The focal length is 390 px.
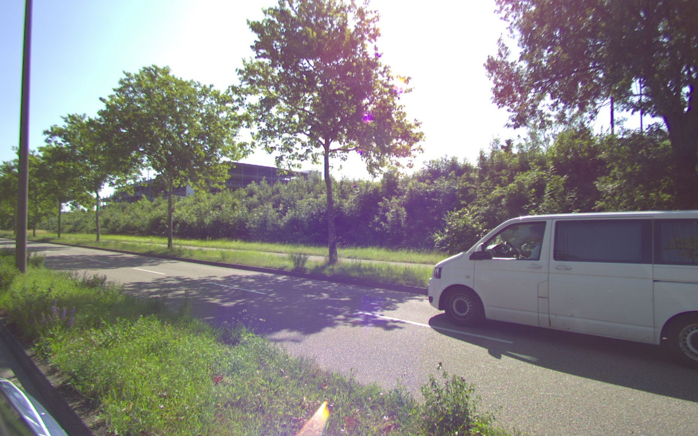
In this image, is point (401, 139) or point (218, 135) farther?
point (218, 135)

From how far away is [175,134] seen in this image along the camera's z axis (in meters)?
23.2

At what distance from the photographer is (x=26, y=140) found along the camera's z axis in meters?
9.90

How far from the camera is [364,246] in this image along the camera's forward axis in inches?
1068

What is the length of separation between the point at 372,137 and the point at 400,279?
4557 millimetres

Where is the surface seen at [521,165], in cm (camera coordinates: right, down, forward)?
(1197, -354, 2717)

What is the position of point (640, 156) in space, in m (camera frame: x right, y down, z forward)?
(12.25, -2.51, 16.56)

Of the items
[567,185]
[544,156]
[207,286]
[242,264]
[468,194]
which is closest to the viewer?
[207,286]

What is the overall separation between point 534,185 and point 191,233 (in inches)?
1443

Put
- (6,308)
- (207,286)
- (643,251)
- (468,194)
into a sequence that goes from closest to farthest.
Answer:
(643,251) → (6,308) → (207,286) → (468,194)

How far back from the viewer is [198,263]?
17971 millimetres

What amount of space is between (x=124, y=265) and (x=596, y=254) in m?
17.9

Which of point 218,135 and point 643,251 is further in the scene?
point 218,135

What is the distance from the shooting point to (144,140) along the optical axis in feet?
72.2

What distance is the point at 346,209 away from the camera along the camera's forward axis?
29.3 metres

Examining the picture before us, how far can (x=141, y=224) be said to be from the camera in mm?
57908

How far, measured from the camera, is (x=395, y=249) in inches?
994

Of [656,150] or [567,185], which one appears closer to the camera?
[656,150]

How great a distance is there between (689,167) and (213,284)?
17994mm

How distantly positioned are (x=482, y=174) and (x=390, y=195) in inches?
290

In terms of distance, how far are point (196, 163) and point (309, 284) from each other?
13.4m

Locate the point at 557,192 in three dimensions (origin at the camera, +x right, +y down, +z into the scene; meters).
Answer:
(11.21, -1.31, 21.09)

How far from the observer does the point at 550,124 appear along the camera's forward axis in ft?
57.4
